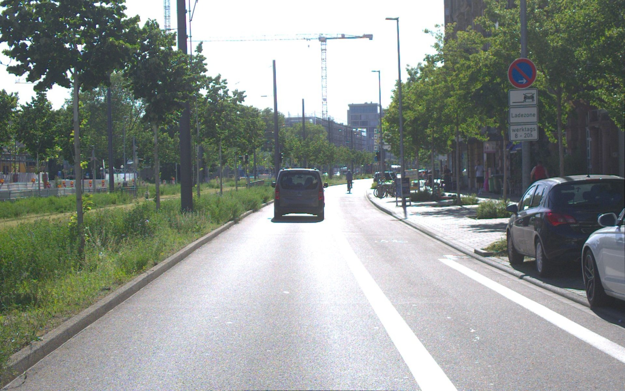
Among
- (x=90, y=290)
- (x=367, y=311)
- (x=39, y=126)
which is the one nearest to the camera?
(x=367, y=311)

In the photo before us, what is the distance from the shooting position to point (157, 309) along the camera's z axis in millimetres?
12661

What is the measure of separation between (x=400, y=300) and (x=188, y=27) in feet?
65.8

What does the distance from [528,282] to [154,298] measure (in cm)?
563

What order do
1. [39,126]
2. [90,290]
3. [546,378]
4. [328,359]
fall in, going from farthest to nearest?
[39,126], [90,290], [328,359], [546,378]

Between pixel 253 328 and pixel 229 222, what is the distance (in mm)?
21470

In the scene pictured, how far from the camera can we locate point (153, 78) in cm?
2649

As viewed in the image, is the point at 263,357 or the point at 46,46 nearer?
the point at 263,357

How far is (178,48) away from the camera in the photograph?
26970mm

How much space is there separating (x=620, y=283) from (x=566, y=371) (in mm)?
3649

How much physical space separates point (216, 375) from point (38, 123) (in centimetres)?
5040

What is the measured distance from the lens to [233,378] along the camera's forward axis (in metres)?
8.37

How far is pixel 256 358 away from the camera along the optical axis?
30.4ft

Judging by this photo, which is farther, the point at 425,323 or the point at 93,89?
the point at 93,89

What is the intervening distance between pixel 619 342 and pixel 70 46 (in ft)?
32.8

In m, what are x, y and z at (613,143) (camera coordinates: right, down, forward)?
(11.46, -1.82, 42.25)

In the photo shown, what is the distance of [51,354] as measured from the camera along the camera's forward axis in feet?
30.2

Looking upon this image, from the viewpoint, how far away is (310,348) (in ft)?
32.6

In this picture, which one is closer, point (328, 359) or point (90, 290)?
point (328, 359)

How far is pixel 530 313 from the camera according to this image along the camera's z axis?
493 inches

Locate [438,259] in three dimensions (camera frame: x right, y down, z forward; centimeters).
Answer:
(236, 125, 2062)

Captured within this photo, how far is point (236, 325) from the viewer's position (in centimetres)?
1134

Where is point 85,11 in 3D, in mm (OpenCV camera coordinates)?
(-3419, -2708, 16915)
